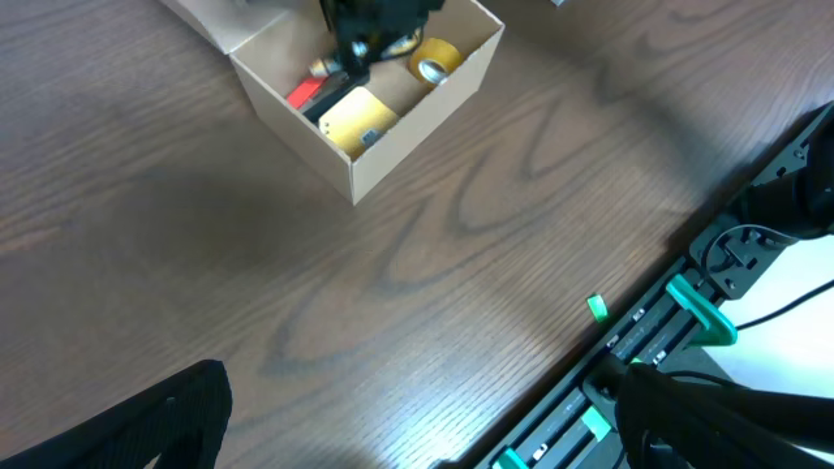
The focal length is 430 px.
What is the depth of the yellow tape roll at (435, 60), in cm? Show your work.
Real span ~ 4.9 cm
Opposite edges: (417, 78), (450, 45)
Span in pixels = sqrt((450 - 417)**2 + (78 - 45)**2) = 47 px
Depth = focal length * real span / span in pixels = 430 * 4.9 / 47 = 44.8 cm
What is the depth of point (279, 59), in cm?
38.6
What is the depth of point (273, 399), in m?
0.36
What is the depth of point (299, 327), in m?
0.38
